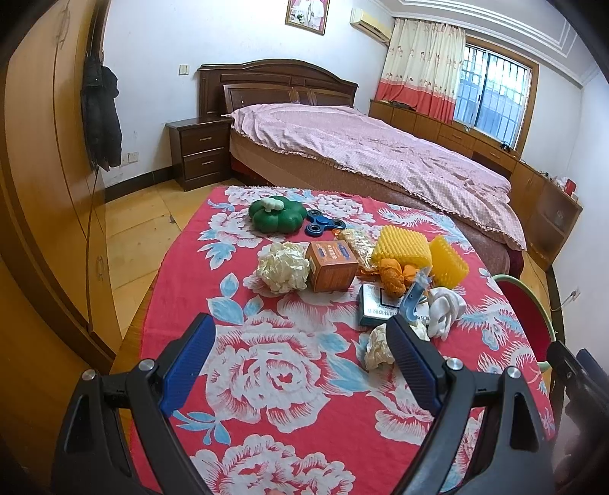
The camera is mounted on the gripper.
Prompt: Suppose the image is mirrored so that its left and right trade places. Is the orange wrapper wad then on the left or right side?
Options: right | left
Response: left

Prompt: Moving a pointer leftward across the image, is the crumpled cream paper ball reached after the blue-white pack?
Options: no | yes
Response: yes

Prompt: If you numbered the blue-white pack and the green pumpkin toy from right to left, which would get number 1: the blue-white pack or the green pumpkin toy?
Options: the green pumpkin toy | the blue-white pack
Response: the blue-white pack

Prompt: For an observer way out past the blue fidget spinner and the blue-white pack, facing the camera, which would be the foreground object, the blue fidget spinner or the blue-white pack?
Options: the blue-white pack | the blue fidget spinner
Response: the blue fidget spinner

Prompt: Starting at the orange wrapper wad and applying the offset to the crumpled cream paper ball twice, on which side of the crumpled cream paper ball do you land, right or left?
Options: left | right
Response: left

